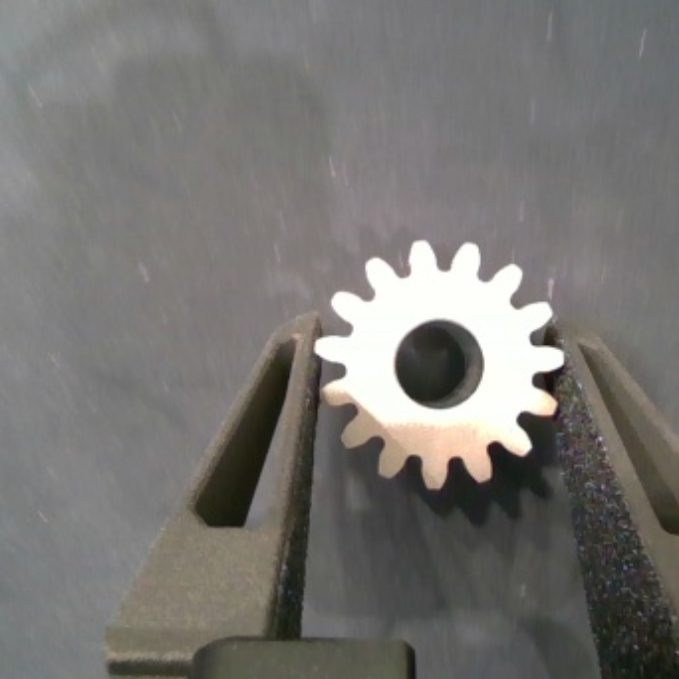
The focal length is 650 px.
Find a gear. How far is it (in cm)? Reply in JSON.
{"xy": [449, 308], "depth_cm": 11.0}
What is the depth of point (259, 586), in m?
0.069
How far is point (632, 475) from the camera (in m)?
0.085
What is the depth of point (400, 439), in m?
0.108
